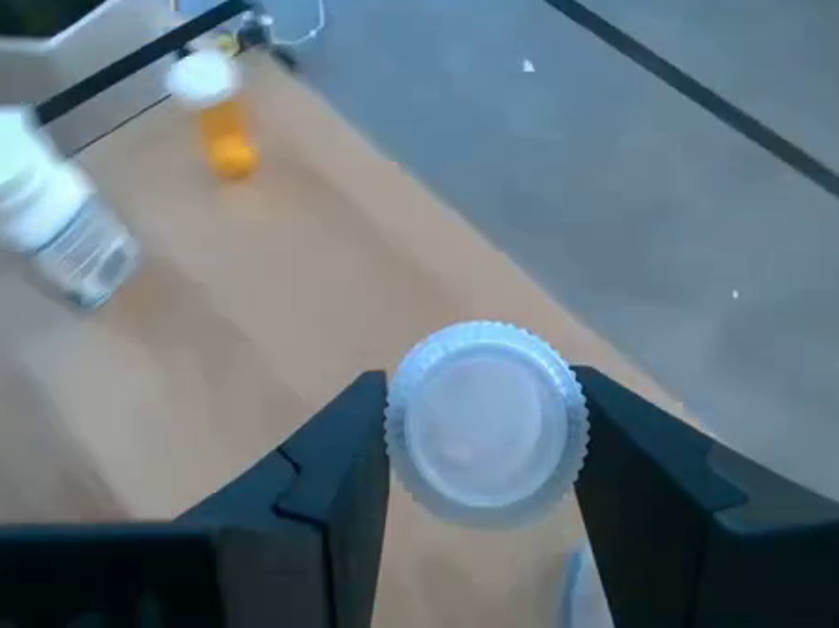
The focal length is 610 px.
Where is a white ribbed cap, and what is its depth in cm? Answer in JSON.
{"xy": [484, 399], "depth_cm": 9.2}
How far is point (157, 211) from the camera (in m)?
0.29
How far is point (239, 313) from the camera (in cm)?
27.0
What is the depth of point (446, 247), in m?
0.29
